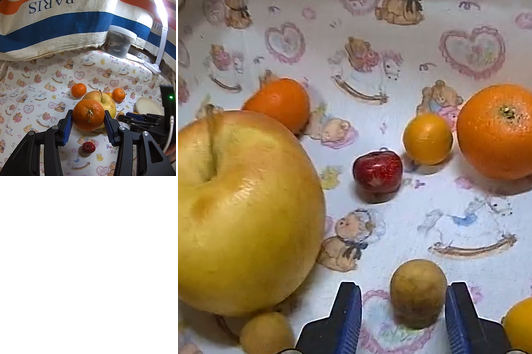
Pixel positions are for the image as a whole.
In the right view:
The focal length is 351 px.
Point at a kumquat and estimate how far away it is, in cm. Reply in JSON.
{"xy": [429, 138], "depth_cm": 18.1}
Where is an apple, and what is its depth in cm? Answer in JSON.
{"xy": [232, 211], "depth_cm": 10.9}
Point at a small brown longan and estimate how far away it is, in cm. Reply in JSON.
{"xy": [417, 294], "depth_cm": 13.2}
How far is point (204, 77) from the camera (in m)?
0.266
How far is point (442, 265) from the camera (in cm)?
15.7
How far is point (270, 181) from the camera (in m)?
0.118
